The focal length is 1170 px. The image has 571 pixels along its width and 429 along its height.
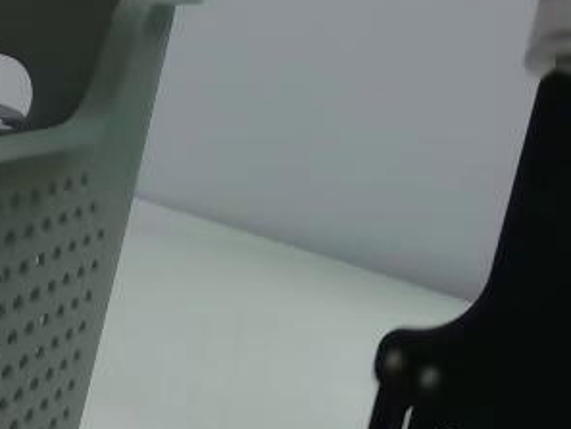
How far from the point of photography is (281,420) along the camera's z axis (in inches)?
21.93

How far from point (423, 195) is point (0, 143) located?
632 millimetres

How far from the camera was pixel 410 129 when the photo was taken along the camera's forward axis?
873mm

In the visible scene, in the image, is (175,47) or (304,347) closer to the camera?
(304,347)

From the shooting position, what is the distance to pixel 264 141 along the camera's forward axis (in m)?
0.898

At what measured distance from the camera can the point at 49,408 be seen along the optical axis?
0.351m

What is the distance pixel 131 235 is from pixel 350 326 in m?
0.181

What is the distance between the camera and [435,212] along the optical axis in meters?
0.881

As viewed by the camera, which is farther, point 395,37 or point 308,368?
point 395,37

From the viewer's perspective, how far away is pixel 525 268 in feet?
0.968

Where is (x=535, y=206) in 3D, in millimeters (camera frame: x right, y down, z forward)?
(61, -2, 296)

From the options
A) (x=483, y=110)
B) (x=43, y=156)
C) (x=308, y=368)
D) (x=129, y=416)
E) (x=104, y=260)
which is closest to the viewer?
(x=43, y=156)

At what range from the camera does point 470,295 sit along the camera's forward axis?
0.887m

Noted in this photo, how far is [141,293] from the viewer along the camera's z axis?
2.274ft

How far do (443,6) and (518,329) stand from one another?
0.585 m

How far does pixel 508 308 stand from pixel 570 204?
0.029 m

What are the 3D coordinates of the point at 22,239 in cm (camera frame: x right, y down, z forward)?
(-6.8, 0.6, 29.8)

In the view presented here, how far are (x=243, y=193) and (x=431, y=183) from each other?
0.143 metres

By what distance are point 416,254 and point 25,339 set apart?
596mm

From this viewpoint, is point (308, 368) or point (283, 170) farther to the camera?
point (283, 170)

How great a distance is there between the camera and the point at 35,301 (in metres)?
0.318

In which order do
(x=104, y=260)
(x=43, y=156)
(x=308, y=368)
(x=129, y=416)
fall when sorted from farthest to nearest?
(x=308, y=368)
(x=129, y=416)
(x=104, y=260)
(x=43, y=156)

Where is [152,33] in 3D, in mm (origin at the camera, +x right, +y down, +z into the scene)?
(-38, -52, 337)
